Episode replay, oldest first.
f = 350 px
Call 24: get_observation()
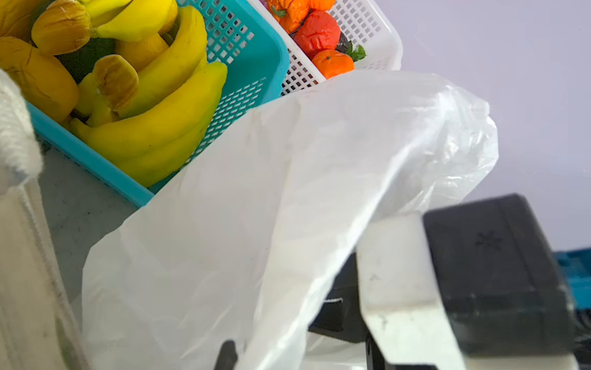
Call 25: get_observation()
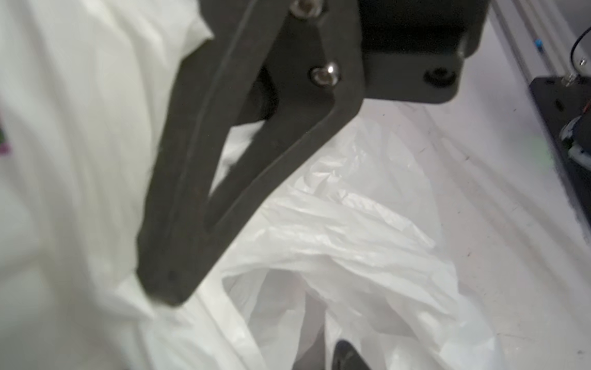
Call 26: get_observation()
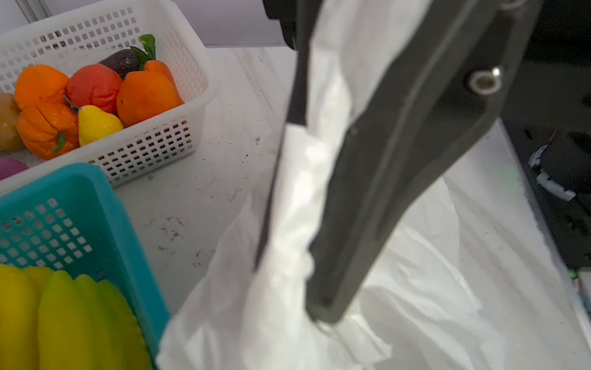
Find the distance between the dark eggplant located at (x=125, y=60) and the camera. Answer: 46.8 centimeters
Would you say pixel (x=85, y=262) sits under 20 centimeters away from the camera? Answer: No
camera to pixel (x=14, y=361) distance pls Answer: 22.2 centimeters
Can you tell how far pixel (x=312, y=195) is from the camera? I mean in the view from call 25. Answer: 13.6 centimeters
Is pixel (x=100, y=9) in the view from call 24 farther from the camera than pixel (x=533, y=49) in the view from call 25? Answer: No
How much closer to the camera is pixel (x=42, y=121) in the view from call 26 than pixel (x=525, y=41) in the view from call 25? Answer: 14.2 centimeters
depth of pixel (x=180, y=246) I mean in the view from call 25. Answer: 6.7 centimeters
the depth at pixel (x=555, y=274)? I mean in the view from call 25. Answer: 35.6 centimeters
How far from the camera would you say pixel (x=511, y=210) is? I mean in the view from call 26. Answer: 41.6 centimeters
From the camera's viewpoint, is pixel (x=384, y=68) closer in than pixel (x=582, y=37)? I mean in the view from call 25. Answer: Yes
